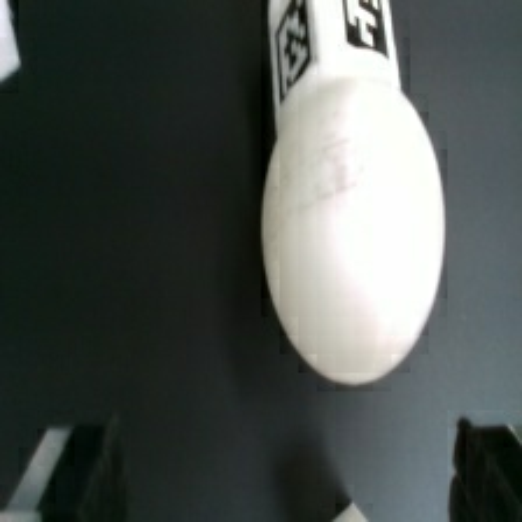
- For my lab report, what is the width of the bulb at pixel column 353, row 231?
- Approximately 54 mm.
- Which one is more in the foreground, the slanted white strip at pixel column 36, row 490 or the bulb at pixel column 353, row 231?
- The slanted white strip is nearer.
- Not the pixel distance, the real one: how far is the bulb at pixel column 353, row 231 from the slanted white strip at pixel column 36, row 490?
- Close to 79 mm.
